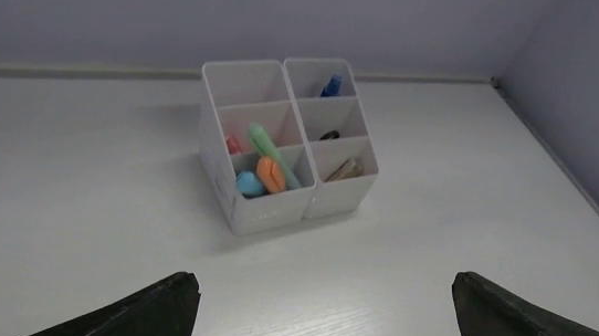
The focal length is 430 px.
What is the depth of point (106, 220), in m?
0.468
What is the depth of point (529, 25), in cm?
89.3
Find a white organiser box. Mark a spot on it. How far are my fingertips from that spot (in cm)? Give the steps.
Where the fingertips would meet: pixel (324, 280), depth ≈ 14.9 cm
White organiser box: pixel (265, 93), depth ≈ 53.5 cm
Ahead = object depth - fingertip depth = 53.5 - 14.9 = 38.6 cm
Right of the fingertips ≈ -8.8 cm
Down from the fingertips ≈ -18.9 cm
Distance = √(ahead² + right² + down²) = √(38.6² + (-8.8)² + (-18.9)²) = 43.9 cm
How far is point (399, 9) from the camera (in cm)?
73.6
